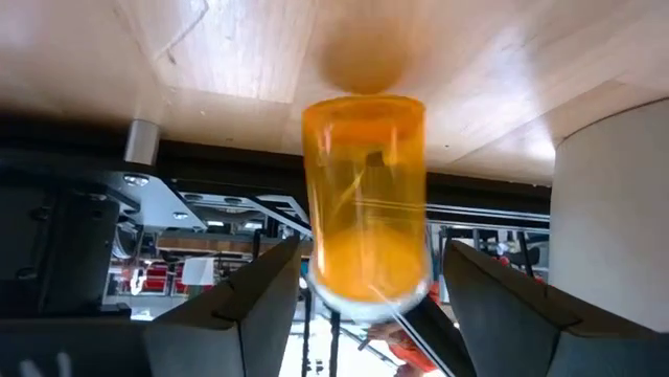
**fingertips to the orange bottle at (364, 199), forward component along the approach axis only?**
0.8 cm ahead.

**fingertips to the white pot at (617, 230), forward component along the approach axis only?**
1.9 cm ahead.

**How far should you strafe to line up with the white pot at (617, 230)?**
I'd say 9.7 cm to the right.

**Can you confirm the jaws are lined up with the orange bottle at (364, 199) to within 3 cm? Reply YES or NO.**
YES

